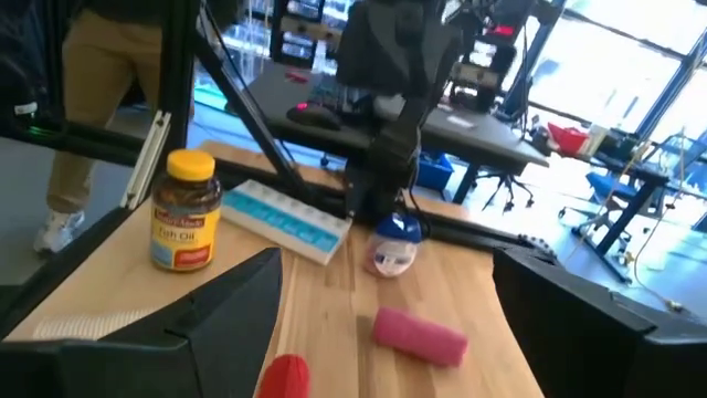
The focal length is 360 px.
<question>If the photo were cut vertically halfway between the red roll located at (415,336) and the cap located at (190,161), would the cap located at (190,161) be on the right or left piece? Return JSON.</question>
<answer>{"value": "left"}</answer>
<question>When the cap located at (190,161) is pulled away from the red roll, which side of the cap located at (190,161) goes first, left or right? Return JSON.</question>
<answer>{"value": "left"}</answer>
